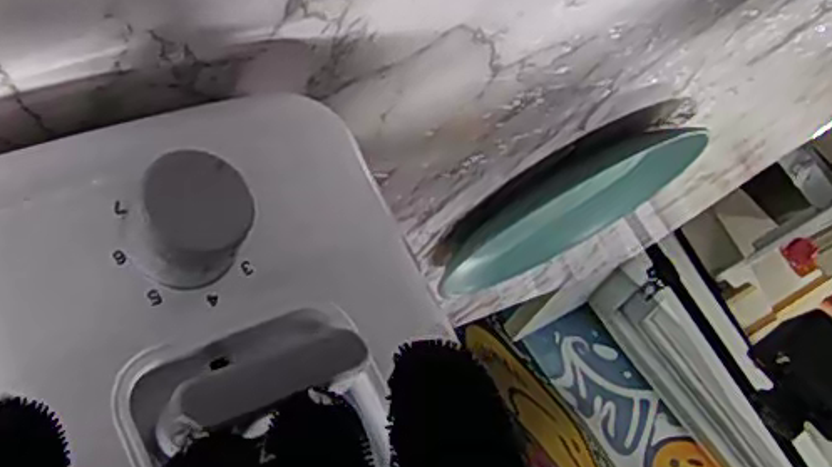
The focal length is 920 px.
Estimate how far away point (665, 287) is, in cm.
140.0
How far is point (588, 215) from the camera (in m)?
0.608
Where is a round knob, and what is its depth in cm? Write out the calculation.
Pixel: (193, 215)
Edge pixels: (155, 277), (220, 158)
Size in pixels = sqrt((220 - 155)^2 + (277 - 158)^2) = 136 px
Real size ≈ 2.8 cm
Distance from the camera = focal length * real size / size in pixels = 920 * 2.8 / 136 = 18.9 cm
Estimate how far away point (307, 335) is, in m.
0.199
